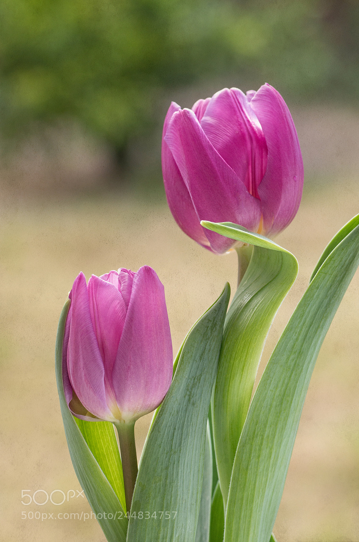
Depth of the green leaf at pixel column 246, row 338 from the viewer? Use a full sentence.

The depth of the green leaf at pixel column 246, row 338 is 324 mm.

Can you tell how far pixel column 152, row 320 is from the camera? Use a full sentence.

The distance between the lens and pixel column 152, row 320 is 301 mm.

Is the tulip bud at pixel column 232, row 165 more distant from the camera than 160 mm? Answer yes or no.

Yes

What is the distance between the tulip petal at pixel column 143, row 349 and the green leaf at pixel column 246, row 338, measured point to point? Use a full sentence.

The actual distance between the tulip petal at pixel column 143, row 349 and the green leaf at pixel column 246, row 338 is close to 46 mm.

